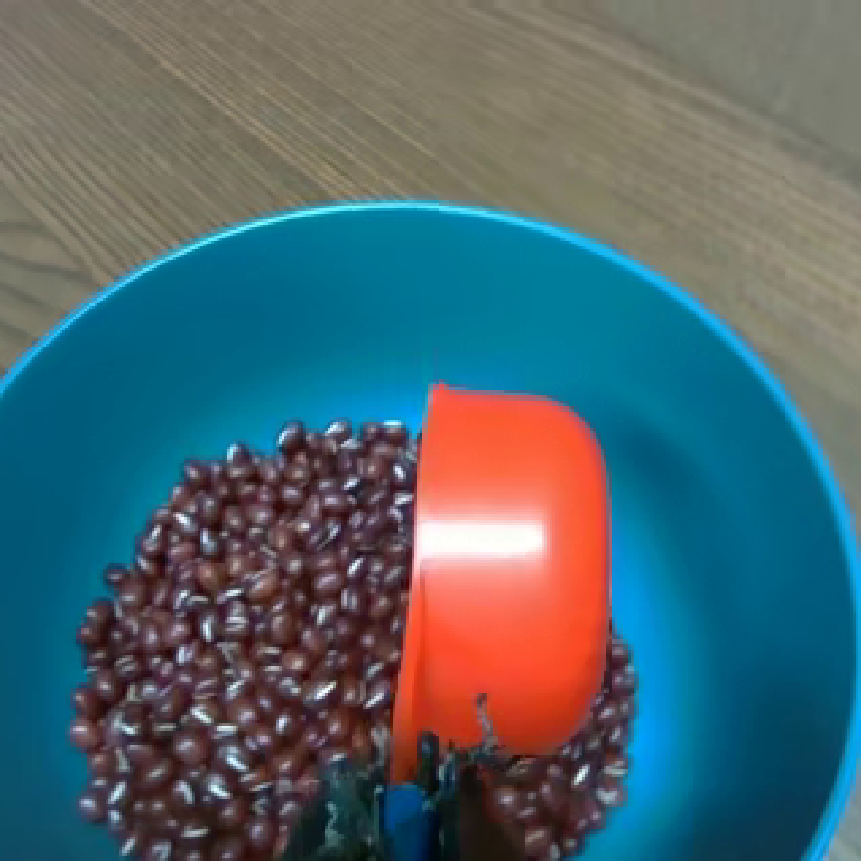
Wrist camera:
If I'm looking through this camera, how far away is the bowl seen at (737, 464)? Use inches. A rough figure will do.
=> 7
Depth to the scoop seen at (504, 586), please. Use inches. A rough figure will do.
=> 5
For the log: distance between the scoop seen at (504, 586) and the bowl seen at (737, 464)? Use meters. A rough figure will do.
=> 0.08
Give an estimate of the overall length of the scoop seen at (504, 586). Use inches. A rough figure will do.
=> 2
